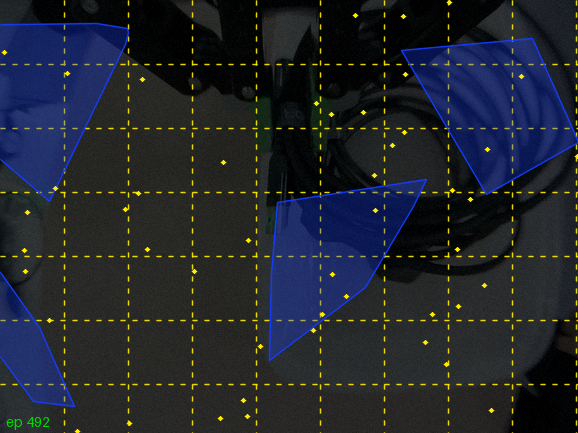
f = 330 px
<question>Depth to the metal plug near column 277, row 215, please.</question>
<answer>About 13.1 centimeters.</answer>
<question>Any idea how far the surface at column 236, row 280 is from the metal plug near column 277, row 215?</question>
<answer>About 19.9 centimeters.</answer>
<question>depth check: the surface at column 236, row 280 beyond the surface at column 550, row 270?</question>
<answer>Yes.</answer>
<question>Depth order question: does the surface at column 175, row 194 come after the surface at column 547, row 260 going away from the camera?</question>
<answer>Yes.</answer>
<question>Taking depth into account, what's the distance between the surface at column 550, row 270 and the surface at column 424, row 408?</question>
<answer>About 19.1 centimeters.</answer>
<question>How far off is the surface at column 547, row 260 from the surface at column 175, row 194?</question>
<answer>About 34.6 centimeters.</answer>
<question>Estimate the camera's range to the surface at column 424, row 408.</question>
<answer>About 27.1 centimeters.</answer>
